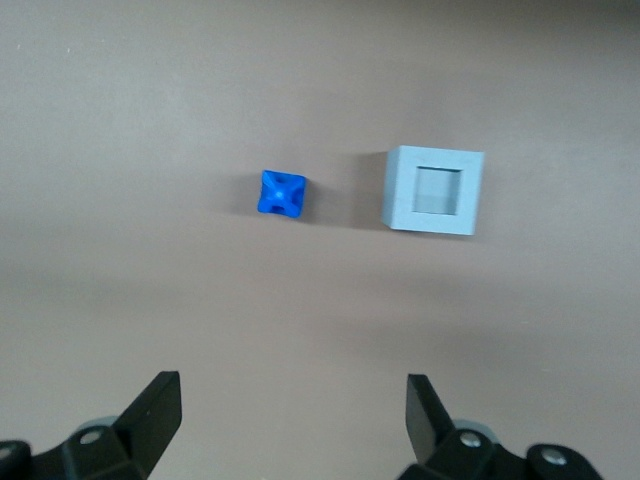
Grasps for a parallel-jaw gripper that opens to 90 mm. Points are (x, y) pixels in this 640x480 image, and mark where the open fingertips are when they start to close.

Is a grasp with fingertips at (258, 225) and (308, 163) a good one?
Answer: Yes

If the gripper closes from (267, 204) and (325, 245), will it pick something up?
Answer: No

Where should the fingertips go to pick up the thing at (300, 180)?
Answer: [[253, 188], [312, 198]]

